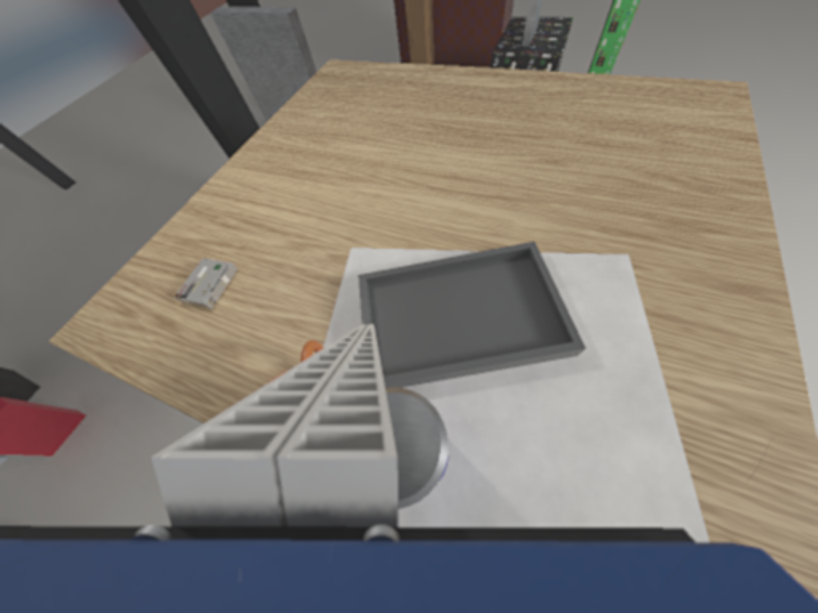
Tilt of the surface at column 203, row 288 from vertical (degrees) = 89 degrees
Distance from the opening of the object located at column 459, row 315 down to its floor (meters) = 0.014 m
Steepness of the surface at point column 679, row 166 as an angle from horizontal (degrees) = 0 degrees
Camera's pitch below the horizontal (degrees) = 60 degrees
